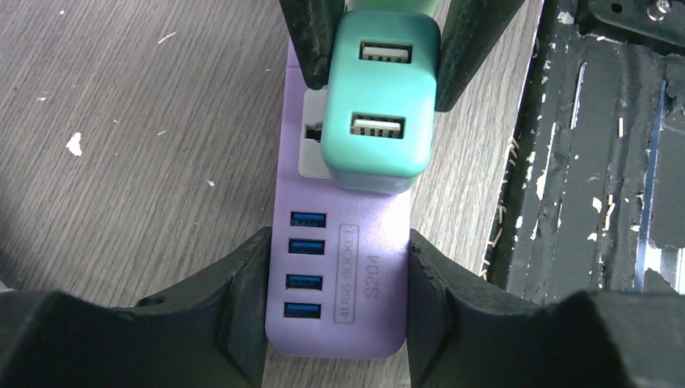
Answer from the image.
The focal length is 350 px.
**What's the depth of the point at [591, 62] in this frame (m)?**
~0.18m.

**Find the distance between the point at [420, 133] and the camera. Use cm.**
~8cm.

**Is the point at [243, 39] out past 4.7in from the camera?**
Yes.

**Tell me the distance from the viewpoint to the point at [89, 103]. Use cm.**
~16cm.

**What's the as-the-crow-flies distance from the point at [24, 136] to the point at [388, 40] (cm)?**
~17cm.

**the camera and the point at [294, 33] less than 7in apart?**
Yes.

